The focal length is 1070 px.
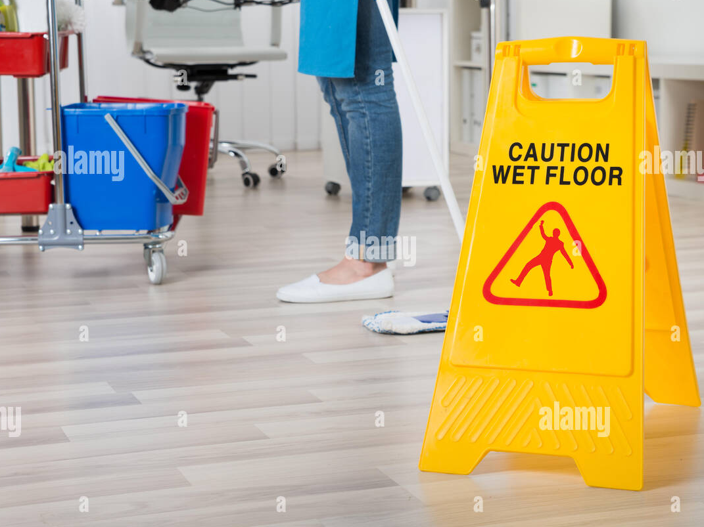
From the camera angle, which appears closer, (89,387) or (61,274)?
(89,387)

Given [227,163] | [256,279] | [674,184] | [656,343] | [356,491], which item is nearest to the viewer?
[356,491]

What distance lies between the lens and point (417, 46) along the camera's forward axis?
3.33 metres

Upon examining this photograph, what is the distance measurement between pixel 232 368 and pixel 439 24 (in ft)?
6.45

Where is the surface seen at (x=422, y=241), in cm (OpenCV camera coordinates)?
(18, -6, 275)

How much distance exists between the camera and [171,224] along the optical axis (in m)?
2.41

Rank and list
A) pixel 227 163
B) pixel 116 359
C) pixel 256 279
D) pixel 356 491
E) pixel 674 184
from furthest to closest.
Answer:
1. pixel 227 163
2. pixel 674 184
3. pixel 256 279
4. pixel 116 359
5. pixel 356 491

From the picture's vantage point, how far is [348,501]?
1121 millimetres

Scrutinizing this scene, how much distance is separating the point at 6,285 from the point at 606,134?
1522 mm

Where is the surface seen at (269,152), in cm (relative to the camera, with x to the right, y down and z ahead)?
(-34, -46, 448)

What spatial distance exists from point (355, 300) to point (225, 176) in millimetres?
2222

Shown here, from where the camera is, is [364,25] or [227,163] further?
[227,163]

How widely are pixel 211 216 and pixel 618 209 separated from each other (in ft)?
7.19

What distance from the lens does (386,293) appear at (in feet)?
6.93

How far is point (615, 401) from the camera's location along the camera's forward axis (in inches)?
44.8

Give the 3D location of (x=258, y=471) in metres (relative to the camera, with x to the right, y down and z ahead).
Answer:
(-0.11, 0.24, 1.22)

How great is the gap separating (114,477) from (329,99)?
109 cm

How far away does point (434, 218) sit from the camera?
3116mm

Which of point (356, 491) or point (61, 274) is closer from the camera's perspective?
point (356, 491)

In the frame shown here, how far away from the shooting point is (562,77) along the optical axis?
408 centimetres

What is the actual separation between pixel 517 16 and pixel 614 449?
3.24 m

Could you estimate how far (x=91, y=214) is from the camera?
7.41ft

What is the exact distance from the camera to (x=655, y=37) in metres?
4.19
